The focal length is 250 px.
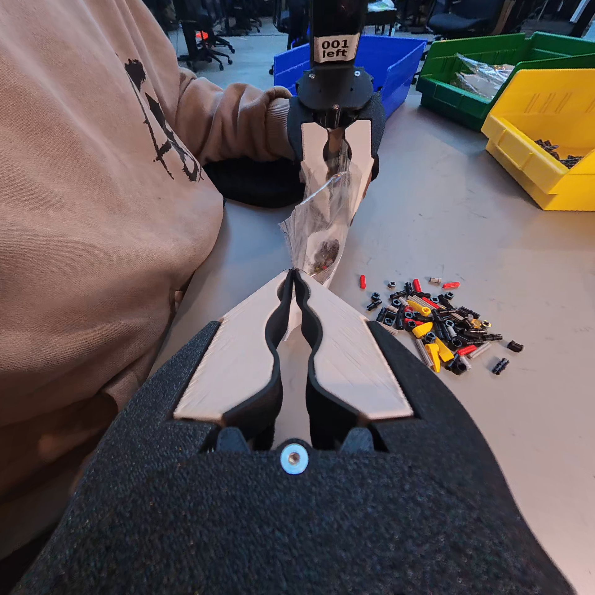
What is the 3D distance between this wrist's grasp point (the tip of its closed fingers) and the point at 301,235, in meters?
0.025

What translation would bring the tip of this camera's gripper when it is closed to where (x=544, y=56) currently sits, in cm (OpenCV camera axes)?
(54.9, -52.2, 40.2)

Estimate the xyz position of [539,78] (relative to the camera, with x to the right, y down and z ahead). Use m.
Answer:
(0.352, -0.319, 0.364)

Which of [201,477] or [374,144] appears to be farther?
[374,144]

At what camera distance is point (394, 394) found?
0.069m

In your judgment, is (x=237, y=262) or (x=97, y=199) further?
(x=237, y=262)

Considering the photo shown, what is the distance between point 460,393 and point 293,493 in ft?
0.624

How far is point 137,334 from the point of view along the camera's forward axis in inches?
7.38

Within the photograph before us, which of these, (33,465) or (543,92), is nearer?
(33,465)

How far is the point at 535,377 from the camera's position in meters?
0.193

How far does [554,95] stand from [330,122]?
402 mm

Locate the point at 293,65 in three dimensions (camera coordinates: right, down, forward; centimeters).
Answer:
(-0.7, -45.7, 49.2)

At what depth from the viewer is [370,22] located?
1902mm

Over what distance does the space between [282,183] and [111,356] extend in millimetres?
283

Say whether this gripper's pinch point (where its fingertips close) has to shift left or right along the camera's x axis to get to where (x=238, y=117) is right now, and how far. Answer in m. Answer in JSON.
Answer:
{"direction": "left", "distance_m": 0.077}

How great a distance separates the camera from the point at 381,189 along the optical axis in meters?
0.363

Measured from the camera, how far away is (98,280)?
6.24 inches

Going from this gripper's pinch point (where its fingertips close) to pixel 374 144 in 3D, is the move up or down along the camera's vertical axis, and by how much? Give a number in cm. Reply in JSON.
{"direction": "up", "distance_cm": 12.5}

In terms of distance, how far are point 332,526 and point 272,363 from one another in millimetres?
42

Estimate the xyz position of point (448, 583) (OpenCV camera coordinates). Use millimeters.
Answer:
(23, 43, 37)

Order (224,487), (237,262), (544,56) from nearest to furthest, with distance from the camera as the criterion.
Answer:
(224,487), (237,262), (544,56)

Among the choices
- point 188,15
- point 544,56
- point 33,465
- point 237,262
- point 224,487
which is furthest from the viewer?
point 188,15

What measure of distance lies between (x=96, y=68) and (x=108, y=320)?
18.7 cm

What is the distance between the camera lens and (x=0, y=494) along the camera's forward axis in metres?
0.168

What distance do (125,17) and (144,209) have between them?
20.3cm

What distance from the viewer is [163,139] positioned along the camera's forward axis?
0.250 m

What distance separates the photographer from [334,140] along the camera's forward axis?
256 millimetres
